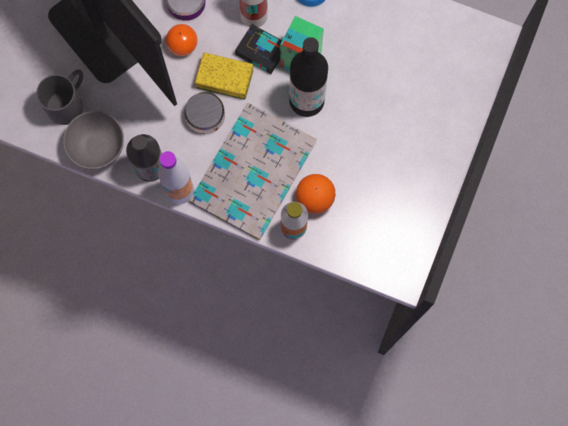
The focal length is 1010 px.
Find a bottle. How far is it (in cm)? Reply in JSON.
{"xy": [175, 178], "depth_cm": 196.3}
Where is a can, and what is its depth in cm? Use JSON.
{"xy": [204, 113], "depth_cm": 213.1}
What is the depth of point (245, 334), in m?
2.877
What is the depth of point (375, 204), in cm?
212.0
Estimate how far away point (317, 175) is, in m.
2.069
